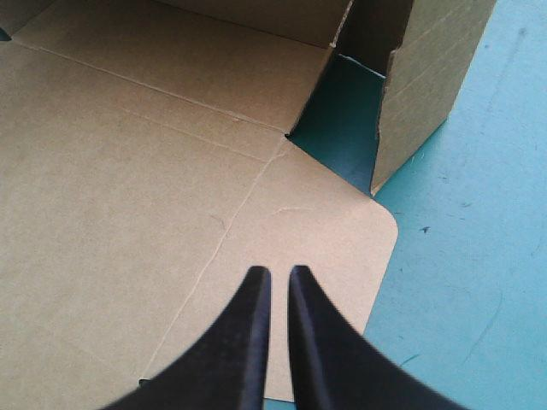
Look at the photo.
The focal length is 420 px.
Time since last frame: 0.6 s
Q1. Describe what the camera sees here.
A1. A brown cardboard box with its flaps spread out fills most of the view, resting on a blue-green surface. Two dark gripper fingers reach in from the bottom edge. No other objects stand out.

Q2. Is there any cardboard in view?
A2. Yes, there is.

Q3. Find the real distance, not the image one, between the spot at (238, 310) and the lid located at (129, 170). In inches, please. A rough figure will do.
A3. 9

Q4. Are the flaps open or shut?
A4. Open

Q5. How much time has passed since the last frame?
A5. 0.6 s have passed since the last frame.

